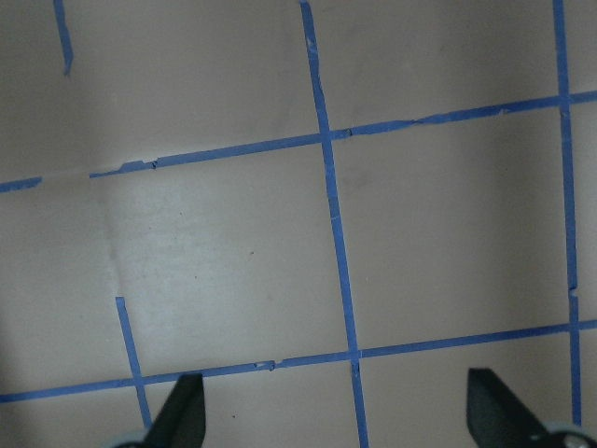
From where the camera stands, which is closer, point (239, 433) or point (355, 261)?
point (355, 261)

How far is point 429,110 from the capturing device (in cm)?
43.3

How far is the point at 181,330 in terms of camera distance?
48.3 centimetres

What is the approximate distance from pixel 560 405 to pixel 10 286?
62.8cm

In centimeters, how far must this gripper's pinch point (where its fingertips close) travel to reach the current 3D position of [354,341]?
33.0

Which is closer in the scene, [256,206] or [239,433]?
[256,206]

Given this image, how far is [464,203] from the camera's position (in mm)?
448

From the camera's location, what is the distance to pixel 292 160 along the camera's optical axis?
0.446 metres

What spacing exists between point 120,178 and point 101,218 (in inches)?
1.94

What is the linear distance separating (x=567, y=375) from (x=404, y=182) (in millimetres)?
285

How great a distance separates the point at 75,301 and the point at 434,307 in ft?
1.295

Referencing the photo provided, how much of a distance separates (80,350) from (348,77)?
1.373 feet

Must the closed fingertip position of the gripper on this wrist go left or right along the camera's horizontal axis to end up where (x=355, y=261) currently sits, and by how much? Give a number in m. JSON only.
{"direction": "right", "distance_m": 0.047}

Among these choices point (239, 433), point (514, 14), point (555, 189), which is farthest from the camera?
point (239, 433)

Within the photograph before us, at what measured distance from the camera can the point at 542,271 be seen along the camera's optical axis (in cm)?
45.8

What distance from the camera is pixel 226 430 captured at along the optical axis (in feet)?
1.650

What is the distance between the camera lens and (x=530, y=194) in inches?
17.50

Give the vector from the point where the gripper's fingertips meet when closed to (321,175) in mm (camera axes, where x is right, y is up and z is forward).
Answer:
(10, 108, 288)

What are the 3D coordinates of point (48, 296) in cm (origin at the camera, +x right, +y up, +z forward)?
(-28.0, -8.0, 48.1)

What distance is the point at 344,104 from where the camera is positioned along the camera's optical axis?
1.427 feet

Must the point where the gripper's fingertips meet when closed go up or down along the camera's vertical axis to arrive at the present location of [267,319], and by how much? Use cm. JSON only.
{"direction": "down", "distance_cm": 4.7}

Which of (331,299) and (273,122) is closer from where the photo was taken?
(273,122)

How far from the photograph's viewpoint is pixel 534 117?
43.1cm

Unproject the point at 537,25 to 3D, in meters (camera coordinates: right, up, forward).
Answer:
(0.229, 0.191, 0.416)

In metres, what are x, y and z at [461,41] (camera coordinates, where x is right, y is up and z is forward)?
(0.156, 0.177, 0.421)

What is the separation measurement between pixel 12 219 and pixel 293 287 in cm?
31.2

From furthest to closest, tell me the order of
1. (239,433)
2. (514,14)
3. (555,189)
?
(239,433), (555,189), (514,14)
